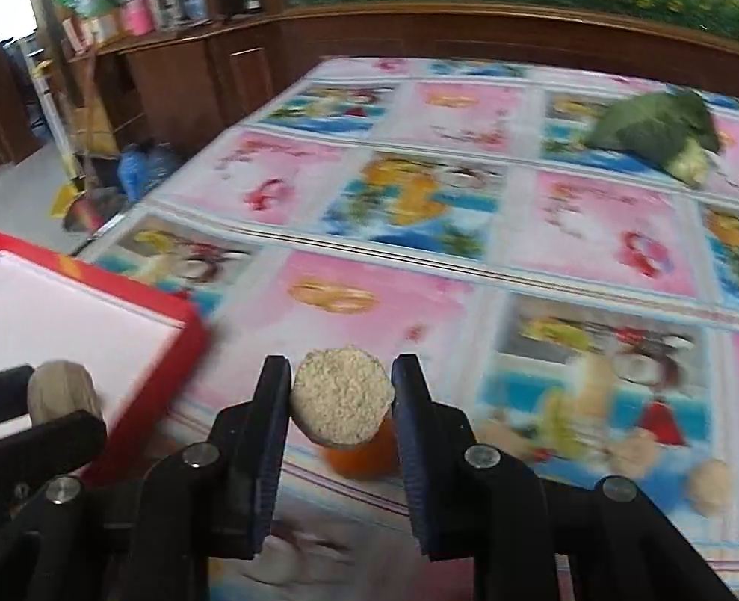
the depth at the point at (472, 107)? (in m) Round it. 0.4 meters
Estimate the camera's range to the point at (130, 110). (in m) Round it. 1.8 meters
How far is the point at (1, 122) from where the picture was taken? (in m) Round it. 2.5 meters
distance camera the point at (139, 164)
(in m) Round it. 1.5 meters
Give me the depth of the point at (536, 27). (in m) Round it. 1.0 meters
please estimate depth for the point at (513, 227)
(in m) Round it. 0.3 meters
